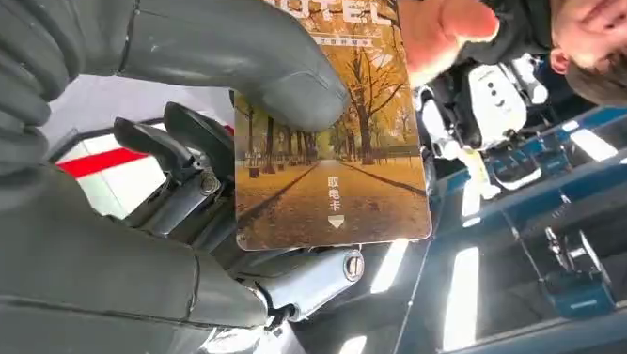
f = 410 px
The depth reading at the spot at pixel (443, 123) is 6 feet.
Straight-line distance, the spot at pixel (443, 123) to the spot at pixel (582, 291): 3 feet.
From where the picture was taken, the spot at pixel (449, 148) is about 7 feet away.
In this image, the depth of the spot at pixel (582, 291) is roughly 6 feet.
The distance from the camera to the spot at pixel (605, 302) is 6 feet.
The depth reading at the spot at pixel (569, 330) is 7 feet.
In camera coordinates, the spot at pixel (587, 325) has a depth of 7 feet.
